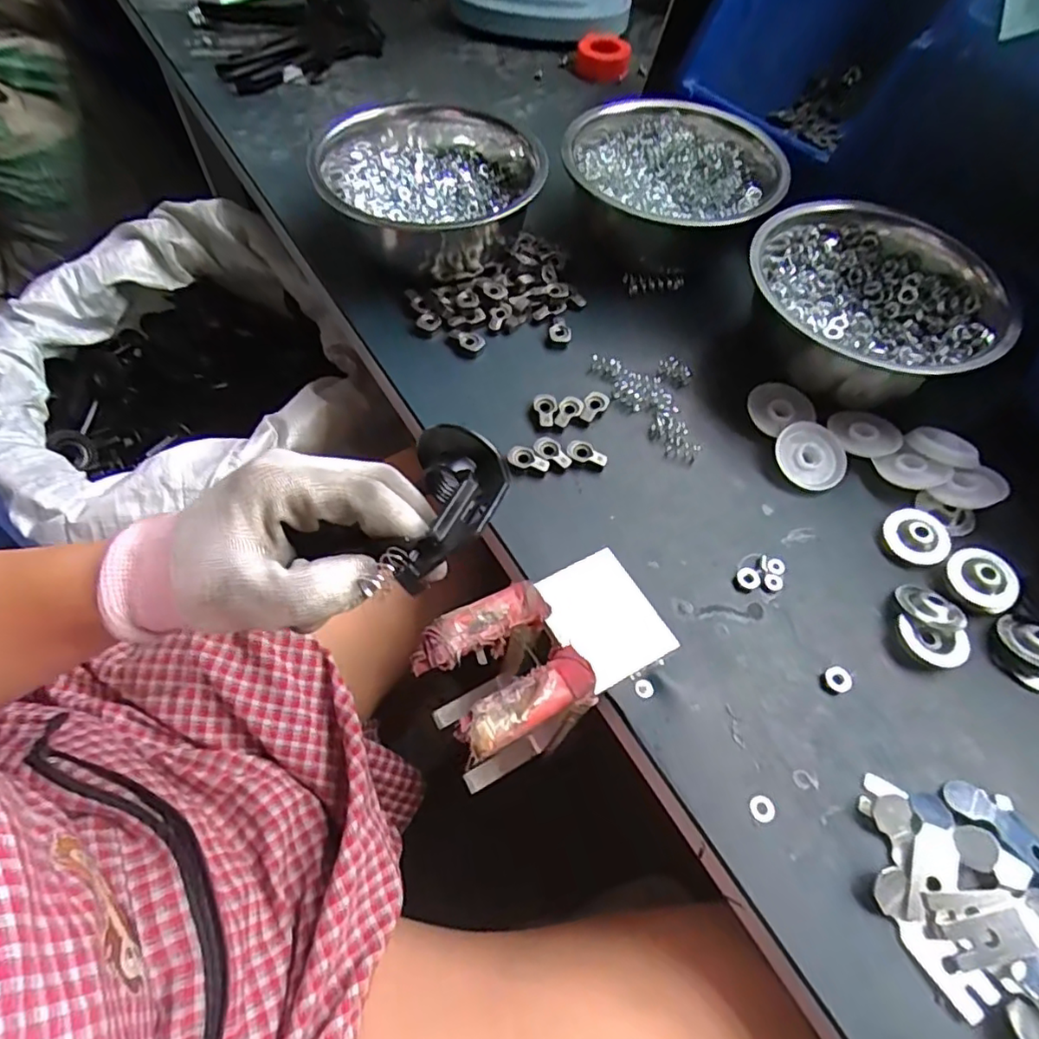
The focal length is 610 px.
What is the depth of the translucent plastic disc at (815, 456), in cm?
42.4
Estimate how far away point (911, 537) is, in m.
0.39
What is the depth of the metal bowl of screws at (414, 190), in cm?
49.8
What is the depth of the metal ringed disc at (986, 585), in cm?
37.5
